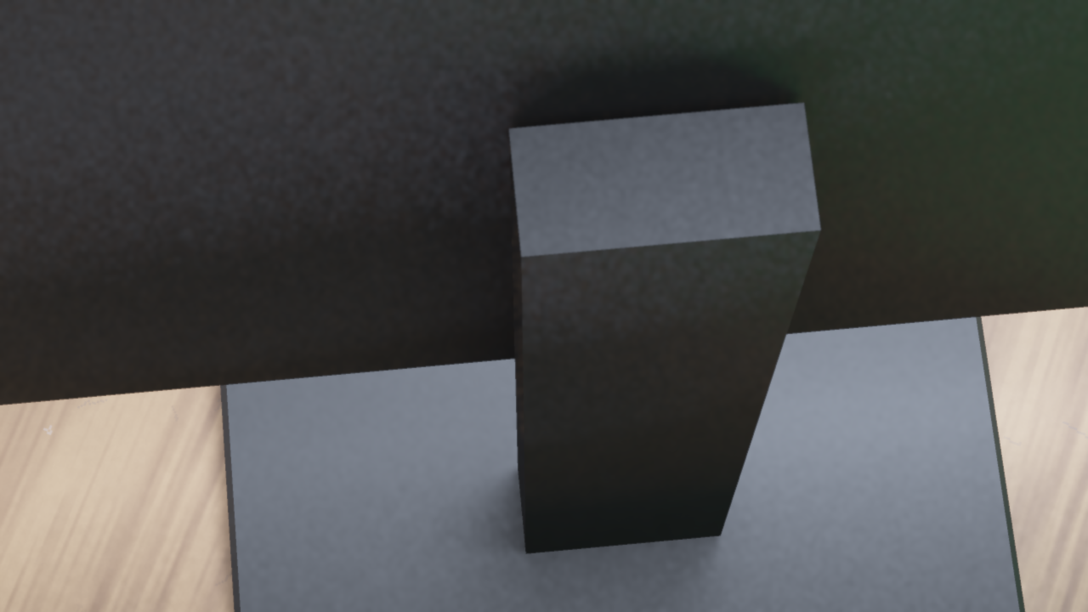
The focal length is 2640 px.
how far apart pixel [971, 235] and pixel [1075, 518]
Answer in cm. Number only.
20
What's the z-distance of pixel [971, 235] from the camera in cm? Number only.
58
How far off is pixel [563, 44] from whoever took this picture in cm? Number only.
46
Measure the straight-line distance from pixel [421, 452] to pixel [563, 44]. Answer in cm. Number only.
31
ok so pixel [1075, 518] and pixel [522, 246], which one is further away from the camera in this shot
pixel [1075, 518]
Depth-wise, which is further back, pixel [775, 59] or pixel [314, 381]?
pixel [314, 381]
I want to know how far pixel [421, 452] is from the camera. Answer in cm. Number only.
75
